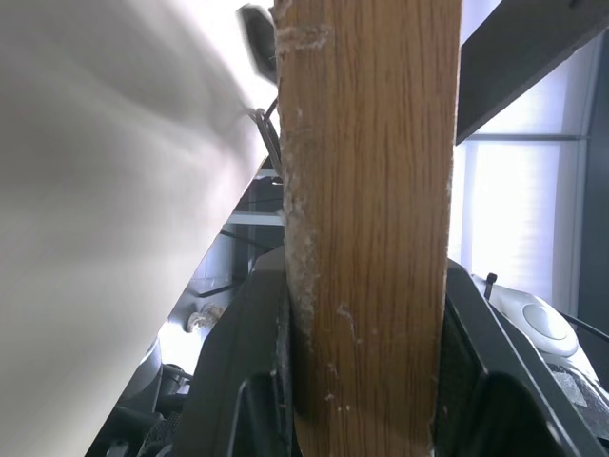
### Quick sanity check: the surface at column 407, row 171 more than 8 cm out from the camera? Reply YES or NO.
NO

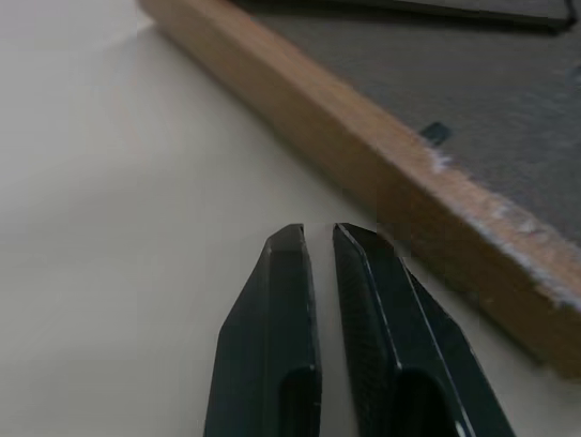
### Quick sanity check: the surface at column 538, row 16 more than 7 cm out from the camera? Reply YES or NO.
YES

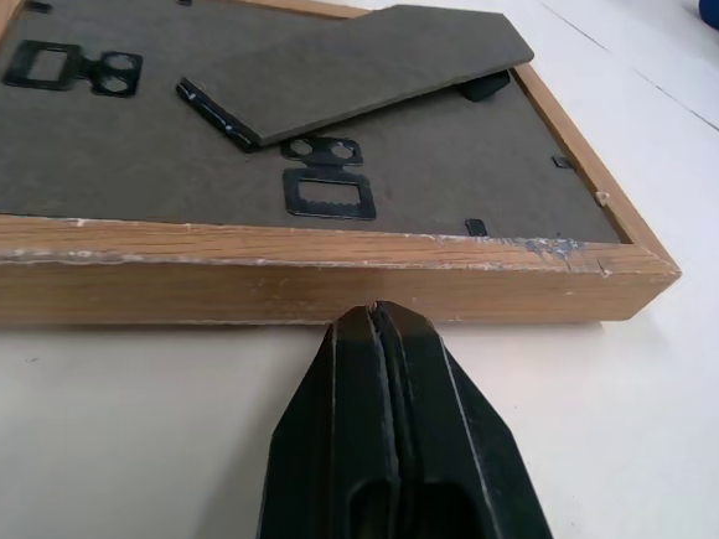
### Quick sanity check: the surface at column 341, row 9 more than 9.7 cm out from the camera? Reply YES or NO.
YES

